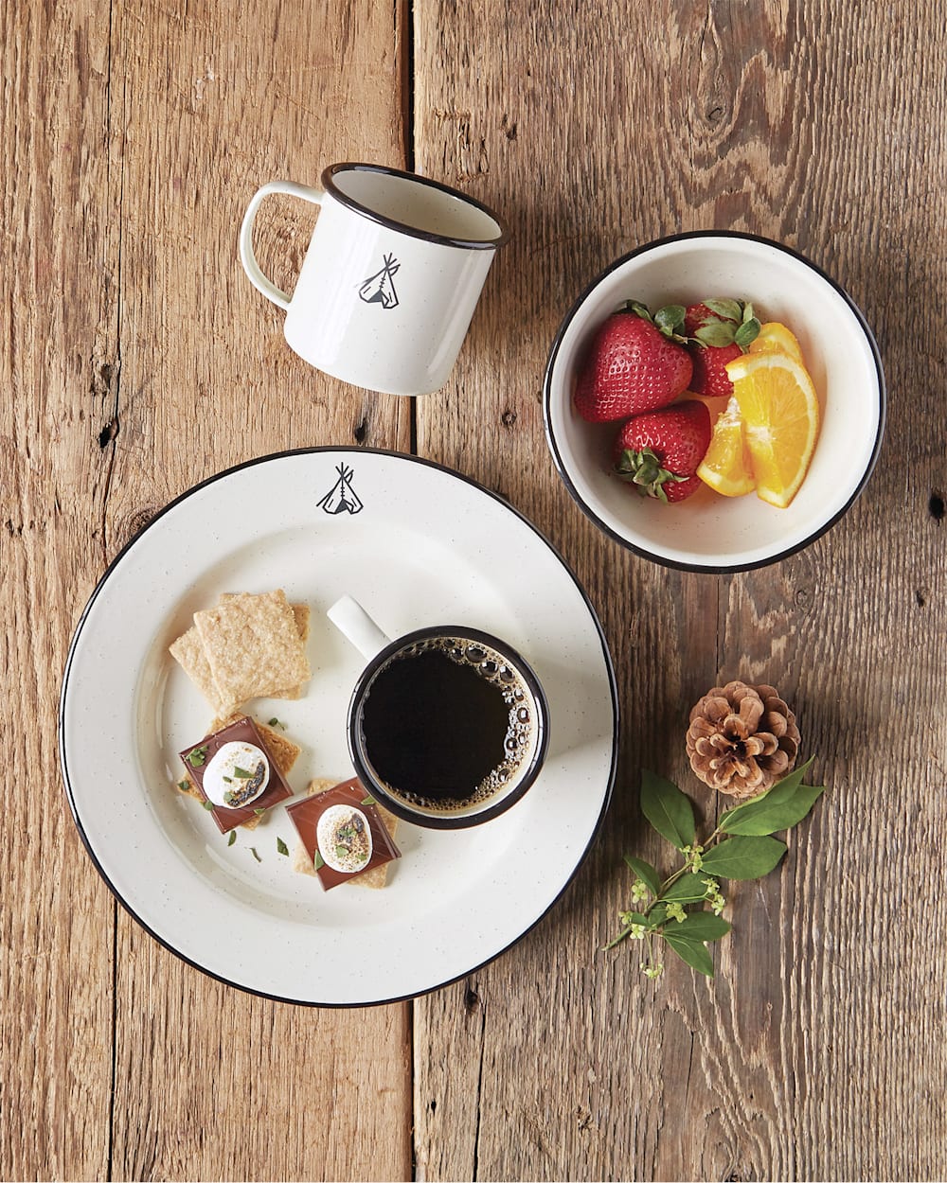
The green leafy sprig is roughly 0.068 m across.
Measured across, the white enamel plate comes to 0.261 m.
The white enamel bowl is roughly 0.153 m across.
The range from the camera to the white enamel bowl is 0.611 m.
